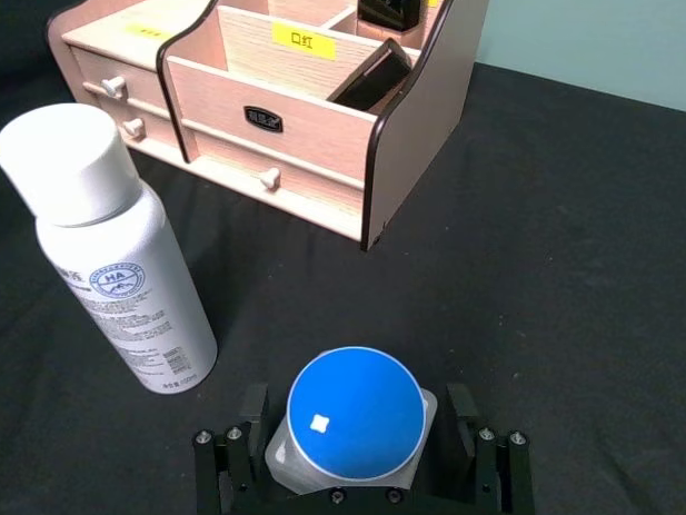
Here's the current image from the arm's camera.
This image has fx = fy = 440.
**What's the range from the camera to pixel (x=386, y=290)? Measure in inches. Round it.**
The camera is 11 inches from pixel (x=386, y=290).

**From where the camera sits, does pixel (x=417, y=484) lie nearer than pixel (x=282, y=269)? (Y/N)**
Y

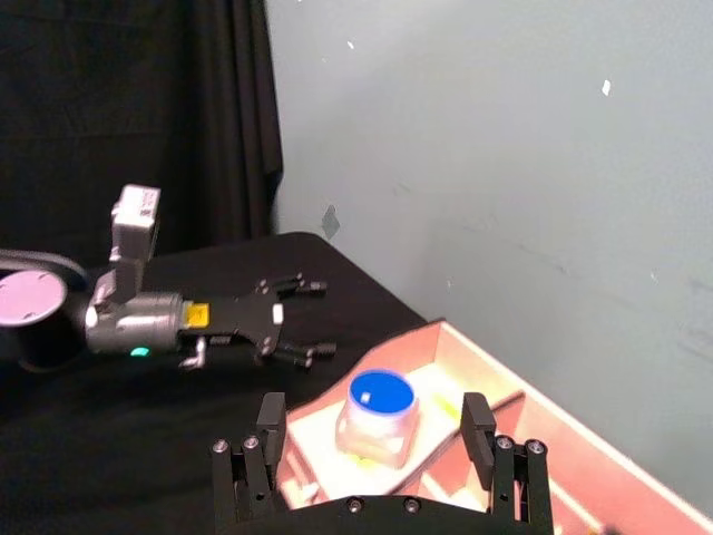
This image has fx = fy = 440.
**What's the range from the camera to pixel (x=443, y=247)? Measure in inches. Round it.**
The camera is 25 inches from pixel (x=443, y=247).

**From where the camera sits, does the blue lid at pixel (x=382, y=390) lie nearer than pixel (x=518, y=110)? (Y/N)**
Y

